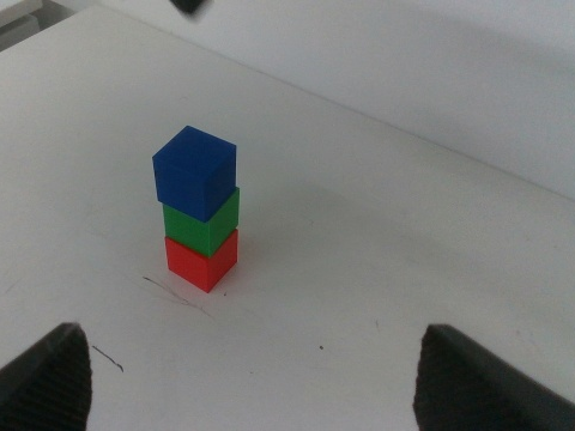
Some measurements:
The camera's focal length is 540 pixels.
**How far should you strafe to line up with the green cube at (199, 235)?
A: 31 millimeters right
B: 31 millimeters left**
B

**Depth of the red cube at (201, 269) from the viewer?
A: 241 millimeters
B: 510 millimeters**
B

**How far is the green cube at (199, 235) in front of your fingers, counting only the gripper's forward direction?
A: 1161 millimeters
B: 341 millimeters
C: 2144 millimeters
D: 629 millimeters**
B

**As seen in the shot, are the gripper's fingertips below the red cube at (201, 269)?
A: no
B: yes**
B

